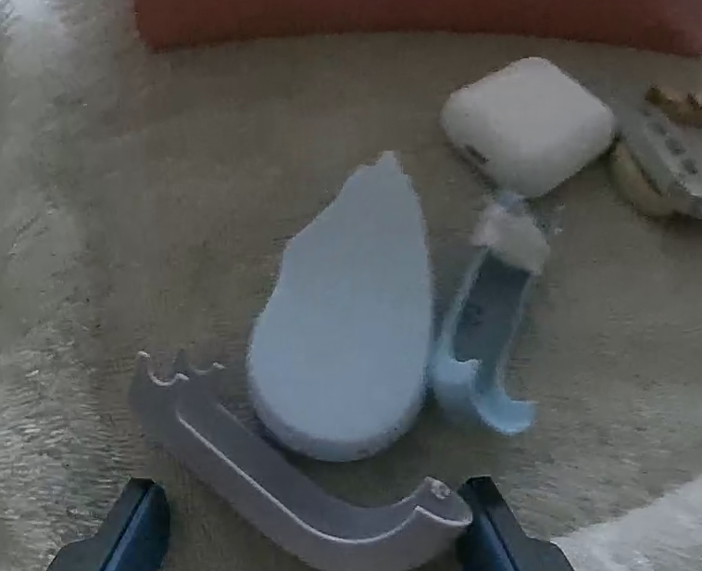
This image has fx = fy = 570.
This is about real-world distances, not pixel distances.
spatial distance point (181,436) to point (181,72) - 13.1 cm.
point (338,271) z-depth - 13.6 cm.
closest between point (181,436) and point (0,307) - Point (181,436).
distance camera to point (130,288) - 13.9 cm.
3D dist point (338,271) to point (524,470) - 6.7 cm.
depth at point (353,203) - 14.7 cm.
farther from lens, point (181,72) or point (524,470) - Point (181,72).
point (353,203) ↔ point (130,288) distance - 6.2 cm.
